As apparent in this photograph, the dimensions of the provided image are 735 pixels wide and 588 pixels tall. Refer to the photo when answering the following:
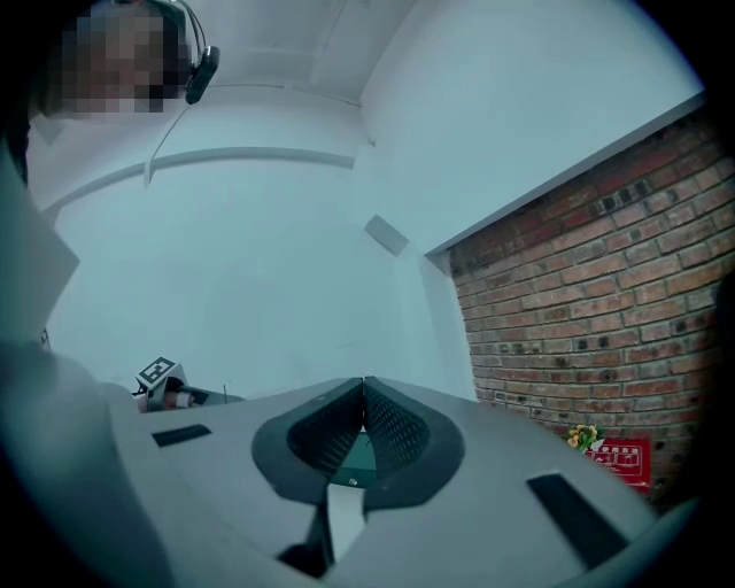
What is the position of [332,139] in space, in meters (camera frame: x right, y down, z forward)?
(-0.242, -1.078, 0.979)

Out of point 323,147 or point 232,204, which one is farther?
point 323,147

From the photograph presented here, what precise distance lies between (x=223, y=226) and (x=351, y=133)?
3.864 ft

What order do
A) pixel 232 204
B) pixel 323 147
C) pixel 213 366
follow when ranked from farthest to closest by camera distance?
pixel 323 147
pixel 232 204
pixel 213 366

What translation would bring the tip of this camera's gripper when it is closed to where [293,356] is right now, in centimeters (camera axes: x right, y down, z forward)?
(-29.5, 21.4, 55.2)

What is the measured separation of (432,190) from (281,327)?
0.951 metres

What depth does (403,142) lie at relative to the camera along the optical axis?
87.2 centimetres

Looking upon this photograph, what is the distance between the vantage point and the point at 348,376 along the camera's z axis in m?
0.728

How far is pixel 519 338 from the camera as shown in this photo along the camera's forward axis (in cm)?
58.8

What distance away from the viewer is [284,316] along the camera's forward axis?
68.4 cm

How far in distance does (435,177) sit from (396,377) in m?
1.017

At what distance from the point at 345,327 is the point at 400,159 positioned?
1061mm

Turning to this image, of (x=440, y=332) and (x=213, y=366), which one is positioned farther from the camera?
(x=440, y=332)

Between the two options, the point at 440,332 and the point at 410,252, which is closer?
the point at 440,332

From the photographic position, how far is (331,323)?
76.0 cm

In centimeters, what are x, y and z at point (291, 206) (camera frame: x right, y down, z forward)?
(-40.0, -45.3, 81.9)

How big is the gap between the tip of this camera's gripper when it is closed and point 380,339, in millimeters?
758

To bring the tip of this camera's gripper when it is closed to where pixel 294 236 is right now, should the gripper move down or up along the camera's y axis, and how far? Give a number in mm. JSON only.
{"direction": "up", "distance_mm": 326}

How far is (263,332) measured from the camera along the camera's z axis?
633 millimetres

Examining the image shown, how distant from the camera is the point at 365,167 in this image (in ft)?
2.979

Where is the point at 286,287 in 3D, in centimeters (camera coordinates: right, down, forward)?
(-35.1, -1.8, 71.7)

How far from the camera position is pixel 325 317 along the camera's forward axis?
2.479 ft

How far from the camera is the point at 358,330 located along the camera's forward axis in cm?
80.6

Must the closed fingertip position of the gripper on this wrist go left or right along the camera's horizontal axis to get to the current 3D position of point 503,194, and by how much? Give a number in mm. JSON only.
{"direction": "right", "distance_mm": 496}

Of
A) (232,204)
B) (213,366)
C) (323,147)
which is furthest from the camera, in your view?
(323,147)

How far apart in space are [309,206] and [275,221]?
209 millimetres

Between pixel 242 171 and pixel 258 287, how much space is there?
71.3cm
